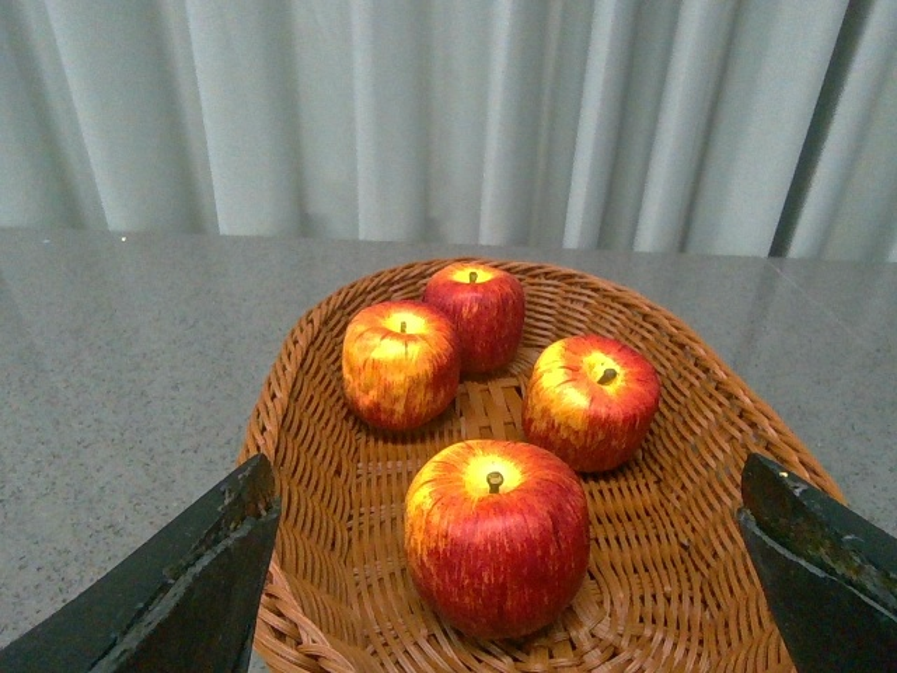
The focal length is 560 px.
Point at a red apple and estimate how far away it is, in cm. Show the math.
Pixel: (400, 344)
Edge pixels: (400, 300), (400, 429)
Span in pixels = 429 - 300 = 129 px
Real span ≈ 7.4 cm
Depth = focal length * real span / span in pixels = 560 * 7.4 / 129 = 32.1 cm
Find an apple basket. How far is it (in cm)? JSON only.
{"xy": [670, 599], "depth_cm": 23.6}
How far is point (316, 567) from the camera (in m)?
0.221
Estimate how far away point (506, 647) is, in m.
0.215
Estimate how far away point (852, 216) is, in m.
0.646
